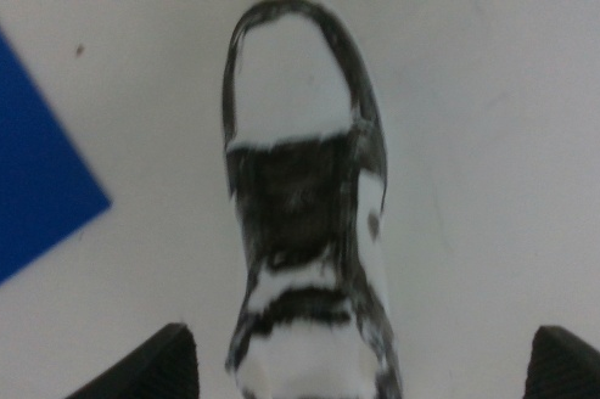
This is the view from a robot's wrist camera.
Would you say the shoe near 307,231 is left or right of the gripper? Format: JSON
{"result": "left"}
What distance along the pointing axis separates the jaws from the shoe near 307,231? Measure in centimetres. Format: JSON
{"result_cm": 4.0}
